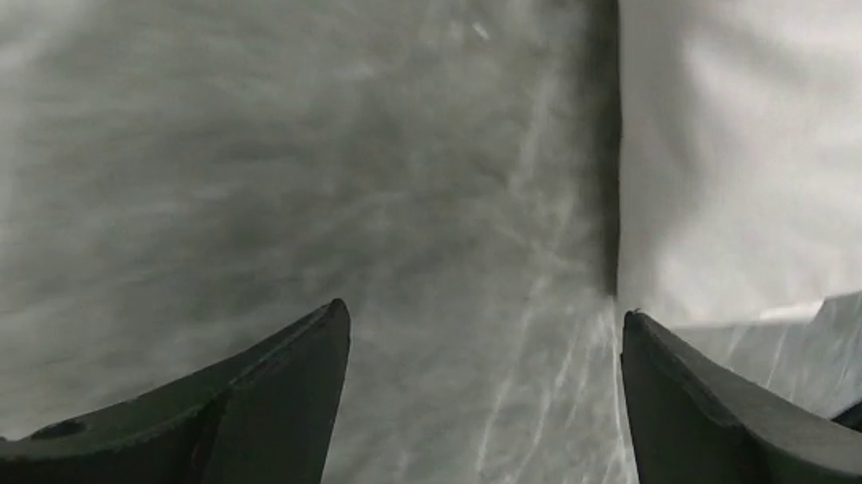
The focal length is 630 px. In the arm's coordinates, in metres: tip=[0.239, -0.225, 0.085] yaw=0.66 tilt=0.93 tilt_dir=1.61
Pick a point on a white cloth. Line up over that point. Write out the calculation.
White cloth: at (821, 53)
Going straight down, the gripper lands at: (354, 269)
Error right in the image ≈ 0.075 m
Error up in the image ≈ 0.066 m
Image right, in the arm's axes = (cos(yaw), sin(yaw)) = (cos(0.66), sin(0.66)) = (0.790, 0.613)
Image up, in the arm's axes = (-sin(yaw), cos(yaw)) = (-0.613, 0.790)
Move = error right × image right + error up × image up = 0.075 × (0.790, 0.613) + 0.066 × (-0.613, 0.790) = (0.019, 0.098) m
New position = tip + move = (0.239, -0.225) + (0.019, 0.098) = (0.258, -0.127) m
Length of the move = √(0.019² + 0.098²) = 0.100 m
Lined up to begin with (within 0.02 m)? 0.100 ≥ 0.02, so no
